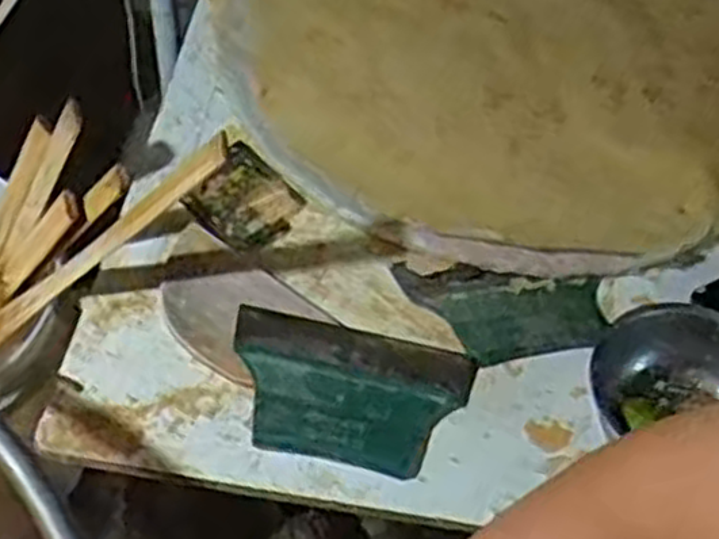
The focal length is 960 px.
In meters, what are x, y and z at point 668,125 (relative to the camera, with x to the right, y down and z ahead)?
(0.323, -0.151, 1.008)

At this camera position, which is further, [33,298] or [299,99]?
[299,99]

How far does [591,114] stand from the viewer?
3.335 feet

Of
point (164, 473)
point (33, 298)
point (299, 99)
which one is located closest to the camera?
point (164, 473)

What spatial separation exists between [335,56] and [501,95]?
0.604 ft

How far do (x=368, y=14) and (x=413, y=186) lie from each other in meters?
0.254

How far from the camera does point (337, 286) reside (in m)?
0.868

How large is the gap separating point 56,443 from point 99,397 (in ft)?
0.165

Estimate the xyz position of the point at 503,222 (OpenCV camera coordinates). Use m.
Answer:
(0.142, -0.046, 0.955)

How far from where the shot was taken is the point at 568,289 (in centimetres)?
89.0

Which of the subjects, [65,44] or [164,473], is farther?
[65,44]

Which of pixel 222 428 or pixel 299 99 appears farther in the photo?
pixel 299 99

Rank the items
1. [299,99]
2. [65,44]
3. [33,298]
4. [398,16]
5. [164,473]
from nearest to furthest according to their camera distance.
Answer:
[164,473] → [33,298] → [299,99] → [398,16] → [65,44]

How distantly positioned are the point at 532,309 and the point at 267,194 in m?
0.272

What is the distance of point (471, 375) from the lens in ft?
2.697

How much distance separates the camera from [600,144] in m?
0.992

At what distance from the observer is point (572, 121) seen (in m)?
1.004

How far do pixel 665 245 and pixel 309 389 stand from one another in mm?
387

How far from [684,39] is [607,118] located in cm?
14.2

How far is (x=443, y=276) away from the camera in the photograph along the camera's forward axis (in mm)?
878

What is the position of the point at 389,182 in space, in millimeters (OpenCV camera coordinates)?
(30, -88, 975)

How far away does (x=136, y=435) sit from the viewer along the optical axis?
75.1 centimetres

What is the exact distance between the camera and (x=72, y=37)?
5.023 ft
